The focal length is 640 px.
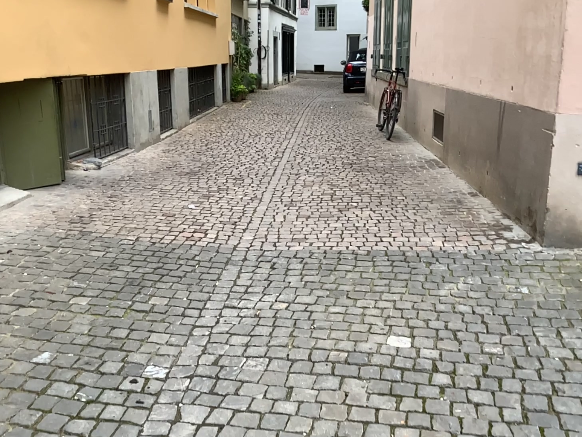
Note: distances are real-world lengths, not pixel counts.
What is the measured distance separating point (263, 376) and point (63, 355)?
94cm

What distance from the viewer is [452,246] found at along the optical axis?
14.8 feet

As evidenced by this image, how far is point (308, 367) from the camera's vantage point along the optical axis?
9.46 ft

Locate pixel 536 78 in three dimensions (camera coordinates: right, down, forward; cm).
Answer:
(173, -98, 449)

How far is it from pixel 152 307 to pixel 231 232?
1527mm

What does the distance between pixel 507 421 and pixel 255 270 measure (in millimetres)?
2049

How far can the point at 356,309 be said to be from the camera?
11.5 feet

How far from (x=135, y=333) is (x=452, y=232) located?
104 inches

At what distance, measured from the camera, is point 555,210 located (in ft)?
14.3

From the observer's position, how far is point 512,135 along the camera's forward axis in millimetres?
4936

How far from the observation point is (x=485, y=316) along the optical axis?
132 inches

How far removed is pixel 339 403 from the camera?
8.50 feet

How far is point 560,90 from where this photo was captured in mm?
4179

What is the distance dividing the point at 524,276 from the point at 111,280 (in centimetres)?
253

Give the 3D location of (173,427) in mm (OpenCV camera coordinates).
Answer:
(-449, 797, 2445)

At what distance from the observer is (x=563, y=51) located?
4.12 meters

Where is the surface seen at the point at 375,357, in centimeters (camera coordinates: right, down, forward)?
(39, 64, 295)
